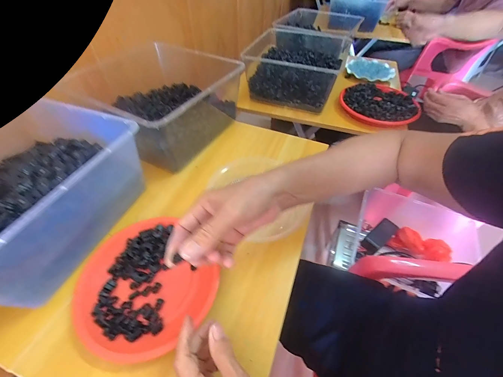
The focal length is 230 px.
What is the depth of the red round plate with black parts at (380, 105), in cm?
73.6
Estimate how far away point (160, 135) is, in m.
0.462
